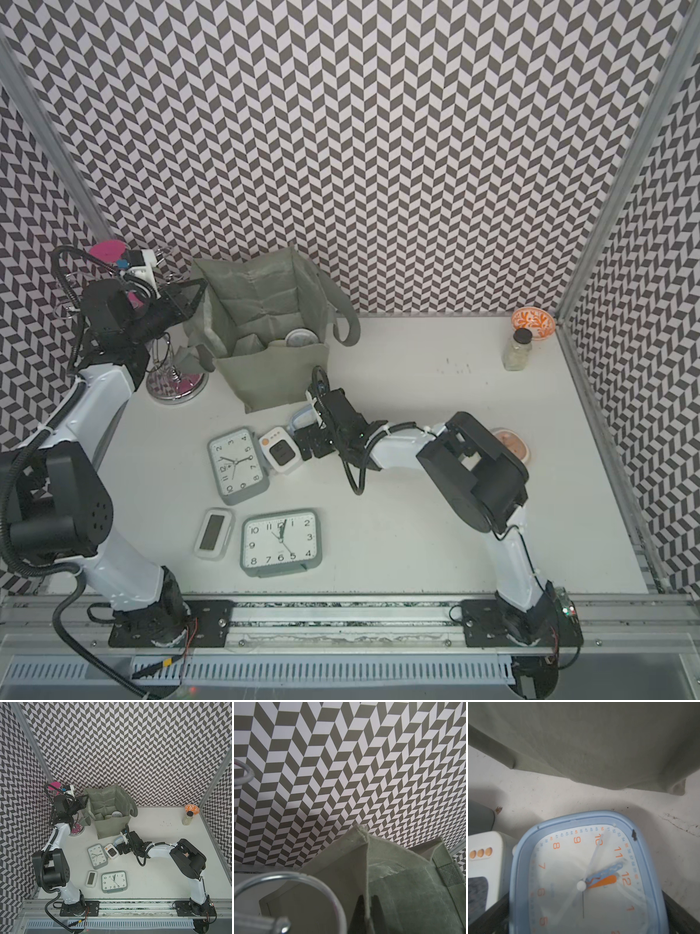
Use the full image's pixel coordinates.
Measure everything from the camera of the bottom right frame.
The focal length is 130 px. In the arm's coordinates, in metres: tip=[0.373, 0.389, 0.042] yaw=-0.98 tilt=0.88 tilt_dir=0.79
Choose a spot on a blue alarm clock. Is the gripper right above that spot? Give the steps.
Blue alarm clock: at (584, 872)
Where the gripper would land: (575, 895)
Gap right in the picture: about 0.008 m
Gap up in the picture: about 0.014 m
Picture right, in the arm's axes = (cos(yaw), sin(yaw)) = (cos(-0.98), sin(-0.98)) = (0.557, -0.830)
Picture up, in the arm's axes = (-sin(yaw), cos(yaw)) = (0.830, 0.557)
Move = gap right * picture right + gap up * picture up = 0.008 * (0.557, -0.830) + 0.014 * (0.830, 0.557) = (0.016, 0.001) m
Goal = tip + move = (0.373, 0.389) + (0.016, 0.001) = (0.389, 0.390) m
Distance to move = sqrt(0.016^2 + 0.001^2) = 0.016 m
Lined up (within 0.02 m)? 0.016 < 0.02, so yes
